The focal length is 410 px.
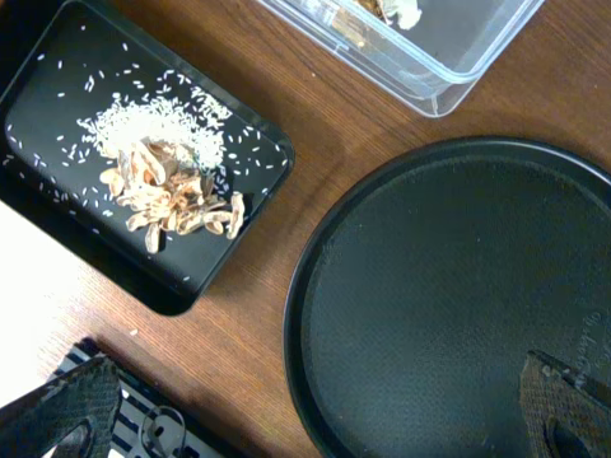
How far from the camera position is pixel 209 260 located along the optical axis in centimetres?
39.1

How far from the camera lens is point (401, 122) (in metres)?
0.375

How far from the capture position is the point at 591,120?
365 millimetres

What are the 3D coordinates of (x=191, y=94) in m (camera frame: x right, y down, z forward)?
(-0.103, -0.122, 0.380)

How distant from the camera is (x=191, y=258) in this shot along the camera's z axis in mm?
392

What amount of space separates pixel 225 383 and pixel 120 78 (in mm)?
301

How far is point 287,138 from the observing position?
36.6 centimetres

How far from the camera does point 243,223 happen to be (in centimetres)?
38.4

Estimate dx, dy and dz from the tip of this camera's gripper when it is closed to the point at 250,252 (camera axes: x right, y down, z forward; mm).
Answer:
(-55, -12, 296)

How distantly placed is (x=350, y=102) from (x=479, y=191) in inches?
5.65

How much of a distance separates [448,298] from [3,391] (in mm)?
440

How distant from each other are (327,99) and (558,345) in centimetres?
31.5

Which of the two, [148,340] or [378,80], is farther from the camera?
[148,340]

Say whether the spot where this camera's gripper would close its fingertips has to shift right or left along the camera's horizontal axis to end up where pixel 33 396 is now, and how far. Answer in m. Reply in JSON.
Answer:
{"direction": "left", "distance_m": 0.052}

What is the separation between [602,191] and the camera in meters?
0.357

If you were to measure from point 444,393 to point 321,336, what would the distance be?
0.427ft

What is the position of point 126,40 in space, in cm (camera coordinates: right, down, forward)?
(-16.2, -17.1, 38.0)

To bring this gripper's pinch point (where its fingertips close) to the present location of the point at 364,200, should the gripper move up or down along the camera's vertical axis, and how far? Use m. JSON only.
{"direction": "up", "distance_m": 0.060}

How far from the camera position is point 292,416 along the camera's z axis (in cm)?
39.9

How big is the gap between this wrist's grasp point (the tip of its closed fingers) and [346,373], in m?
0.313

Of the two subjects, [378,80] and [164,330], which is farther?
[164,330]

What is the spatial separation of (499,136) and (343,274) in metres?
0.185

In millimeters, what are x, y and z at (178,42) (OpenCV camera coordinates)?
(-115, -170, 381)

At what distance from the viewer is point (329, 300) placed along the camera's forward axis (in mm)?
386

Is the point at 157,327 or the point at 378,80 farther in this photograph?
the point at 157,327
